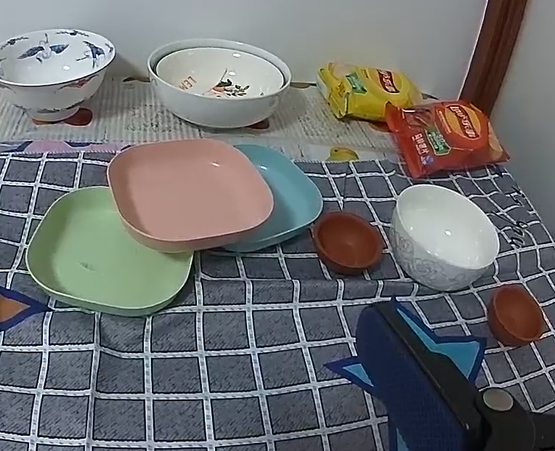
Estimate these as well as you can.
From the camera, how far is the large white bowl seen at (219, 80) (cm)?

Its depth is about 64.5 centimeters.

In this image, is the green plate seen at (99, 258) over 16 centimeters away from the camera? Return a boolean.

true

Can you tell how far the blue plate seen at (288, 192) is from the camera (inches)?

Depth: 19.5 inches.

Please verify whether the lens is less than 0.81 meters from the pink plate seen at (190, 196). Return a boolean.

true

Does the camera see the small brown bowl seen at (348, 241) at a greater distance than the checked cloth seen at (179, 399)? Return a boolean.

true

